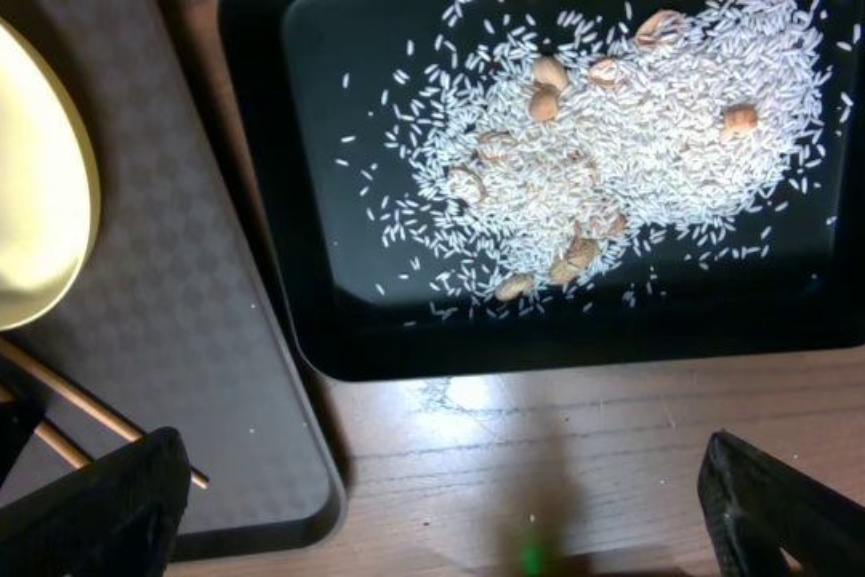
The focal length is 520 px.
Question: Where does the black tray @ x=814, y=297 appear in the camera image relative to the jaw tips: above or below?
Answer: The black tray @ x=814, y=297 appears above the jaw tips in the camera image.

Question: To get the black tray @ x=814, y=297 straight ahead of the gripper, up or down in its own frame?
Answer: Go down.

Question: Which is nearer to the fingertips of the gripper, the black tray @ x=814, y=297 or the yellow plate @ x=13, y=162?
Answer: That's the black tray.

